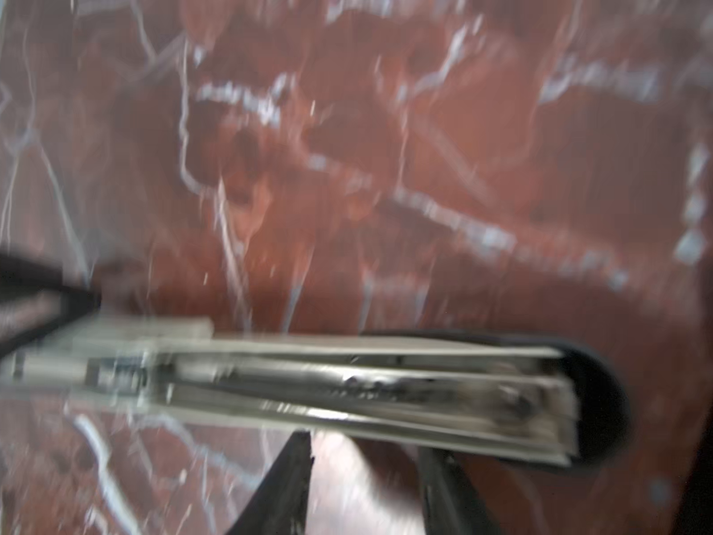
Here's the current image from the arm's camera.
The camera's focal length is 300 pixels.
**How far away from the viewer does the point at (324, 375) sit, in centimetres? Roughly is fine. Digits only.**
11

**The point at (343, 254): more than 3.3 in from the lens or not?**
yes

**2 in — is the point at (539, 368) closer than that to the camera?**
no

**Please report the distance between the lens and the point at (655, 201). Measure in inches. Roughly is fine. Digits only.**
3

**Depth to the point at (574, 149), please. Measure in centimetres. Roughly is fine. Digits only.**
9

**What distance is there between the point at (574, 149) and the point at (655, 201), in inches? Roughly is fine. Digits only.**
1

